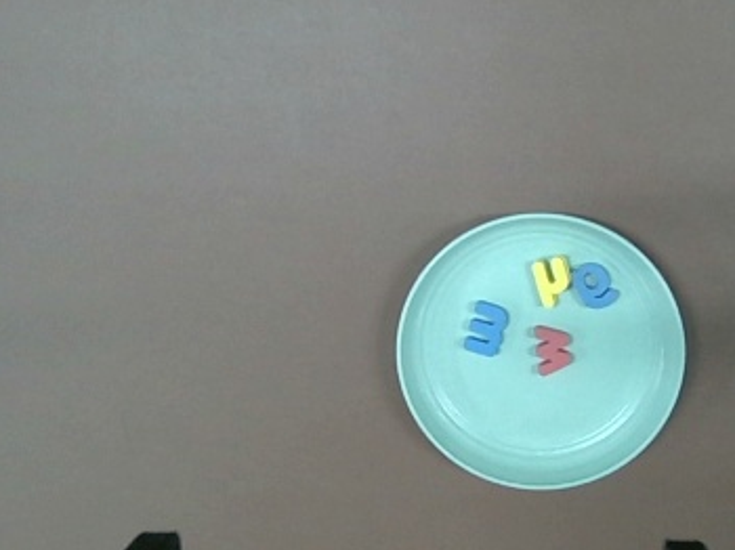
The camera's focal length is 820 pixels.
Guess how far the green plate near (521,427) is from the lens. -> 23.4 inches.
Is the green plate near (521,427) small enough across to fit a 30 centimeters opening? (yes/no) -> Yes.
